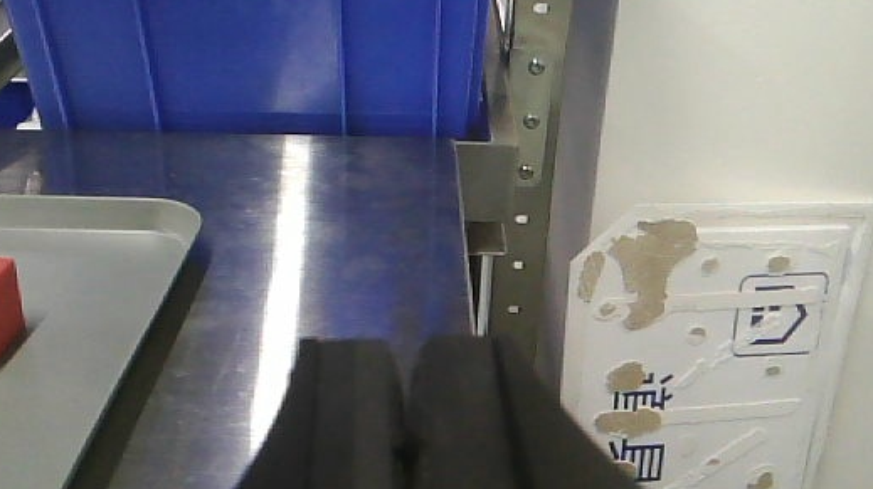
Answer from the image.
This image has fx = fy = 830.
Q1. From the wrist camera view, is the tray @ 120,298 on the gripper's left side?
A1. yes

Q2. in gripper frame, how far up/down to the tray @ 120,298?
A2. Move the gripper 4.9 in down.

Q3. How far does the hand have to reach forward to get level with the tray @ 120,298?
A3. The tray @ 120,298: 9.4 in.

